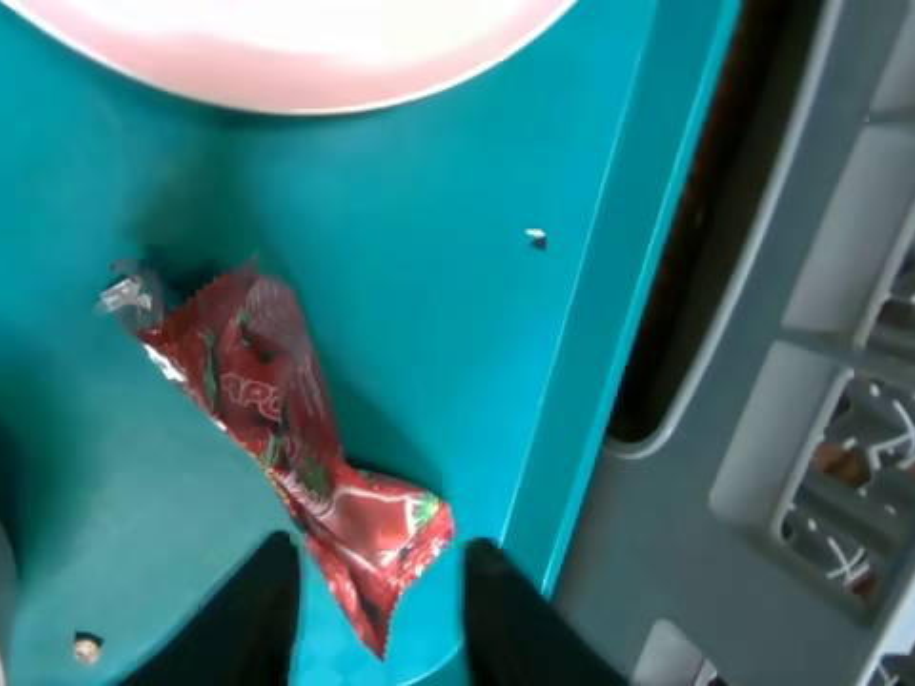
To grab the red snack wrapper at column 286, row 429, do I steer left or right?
Left
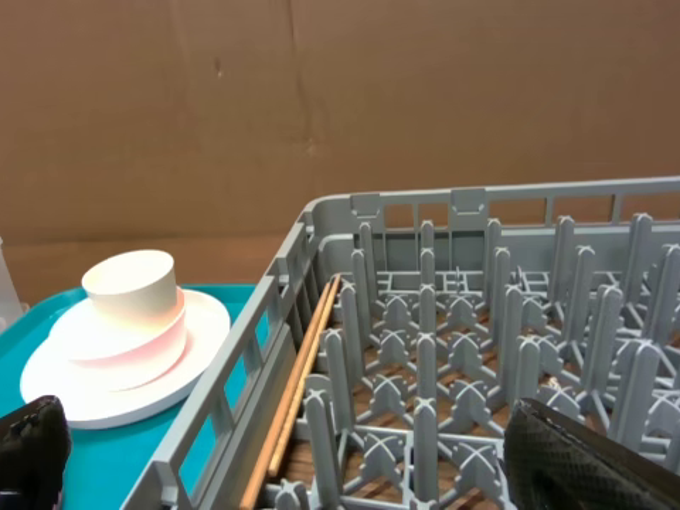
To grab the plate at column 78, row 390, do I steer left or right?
Left
